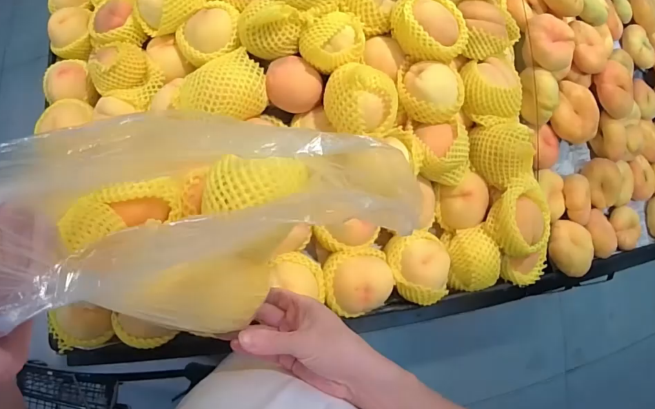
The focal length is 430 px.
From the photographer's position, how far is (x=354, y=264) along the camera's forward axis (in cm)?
51.3

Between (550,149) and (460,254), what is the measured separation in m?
0.260

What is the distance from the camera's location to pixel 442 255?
551 millimetres

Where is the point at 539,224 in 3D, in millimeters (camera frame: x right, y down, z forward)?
(290, 18, 522)

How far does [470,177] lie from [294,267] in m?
0.261

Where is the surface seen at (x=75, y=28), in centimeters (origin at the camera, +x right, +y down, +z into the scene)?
(-38.5, -30.5, 56.4)

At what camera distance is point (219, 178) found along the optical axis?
0.332 m

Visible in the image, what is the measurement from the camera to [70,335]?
431 millimetres

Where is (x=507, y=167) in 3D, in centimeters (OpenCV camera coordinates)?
(23.8, -5.2, 52.1)

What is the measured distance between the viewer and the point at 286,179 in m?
0.340

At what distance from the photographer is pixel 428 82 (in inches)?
19.12

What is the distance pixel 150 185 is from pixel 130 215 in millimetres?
33

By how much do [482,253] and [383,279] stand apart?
141 mm

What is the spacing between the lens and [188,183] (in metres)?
0.385

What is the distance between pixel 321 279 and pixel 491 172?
0.268 meters

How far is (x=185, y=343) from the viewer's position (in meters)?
0.648

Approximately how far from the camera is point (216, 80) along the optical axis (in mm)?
465
